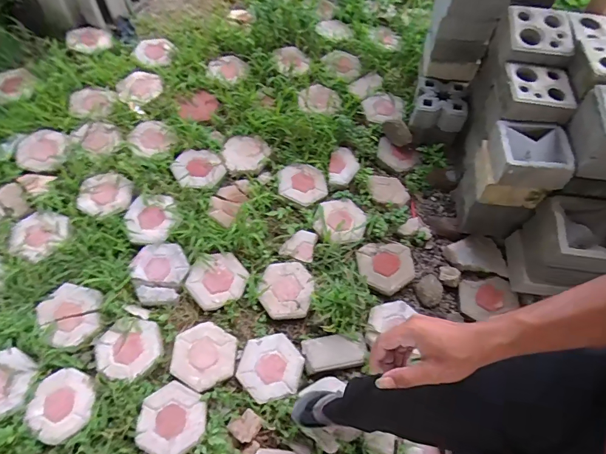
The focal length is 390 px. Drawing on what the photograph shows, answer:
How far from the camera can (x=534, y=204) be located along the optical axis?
4.343 feet

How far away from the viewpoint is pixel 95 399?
120.9 cm

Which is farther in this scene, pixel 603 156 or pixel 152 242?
pixel 152 242

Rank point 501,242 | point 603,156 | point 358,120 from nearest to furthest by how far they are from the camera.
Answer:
point 603,156, point 501,242, point 358,120

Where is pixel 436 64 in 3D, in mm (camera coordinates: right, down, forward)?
(557, -676, 1633)

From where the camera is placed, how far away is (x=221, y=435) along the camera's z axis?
1.19m

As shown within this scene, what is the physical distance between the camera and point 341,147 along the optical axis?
165.1 centimetres

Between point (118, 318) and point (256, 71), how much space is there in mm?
1173

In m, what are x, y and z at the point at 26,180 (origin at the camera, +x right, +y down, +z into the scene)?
(-1.065, -0.179, 1.513)

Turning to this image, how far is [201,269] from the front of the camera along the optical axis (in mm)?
1393

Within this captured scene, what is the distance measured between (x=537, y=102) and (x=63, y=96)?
1.78 meters

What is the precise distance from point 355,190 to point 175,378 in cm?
94.4

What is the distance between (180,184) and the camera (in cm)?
152.7

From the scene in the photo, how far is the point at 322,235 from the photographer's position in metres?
1.48

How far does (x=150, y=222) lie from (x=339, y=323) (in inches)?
30.70

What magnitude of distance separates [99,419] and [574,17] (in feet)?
6.78

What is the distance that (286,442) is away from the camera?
120.4 centimetres

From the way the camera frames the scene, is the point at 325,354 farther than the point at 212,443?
Yes

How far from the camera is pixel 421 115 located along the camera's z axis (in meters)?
1.63

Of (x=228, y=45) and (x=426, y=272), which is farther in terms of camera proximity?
(x=228, y=45)

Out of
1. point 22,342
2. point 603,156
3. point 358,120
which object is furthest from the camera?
point 358,120

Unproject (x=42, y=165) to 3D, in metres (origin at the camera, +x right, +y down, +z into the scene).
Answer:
(-1.019, -0.241, 1.535)

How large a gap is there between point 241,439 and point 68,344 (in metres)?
0.64
